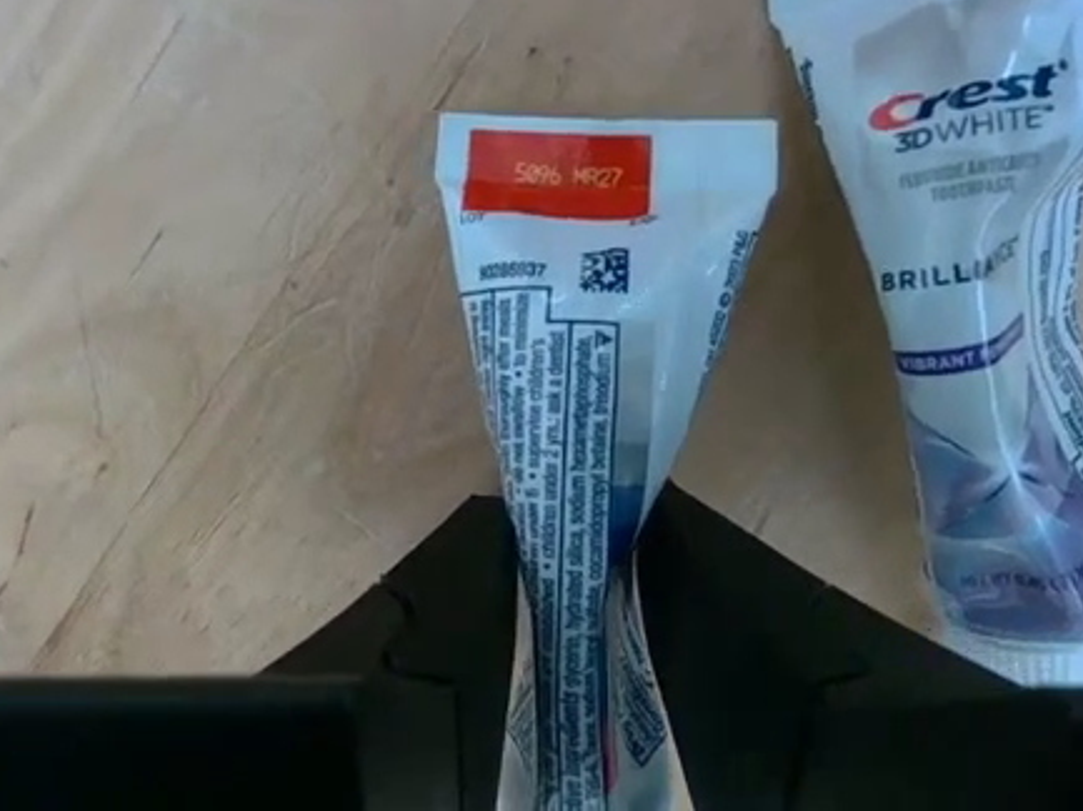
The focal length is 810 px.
How long is it, the red label? [meters]
Approximately 0.020 metres.
From the camera, how far is the tube at <606, 211>? [meters]
Approximately 0.088 metres.
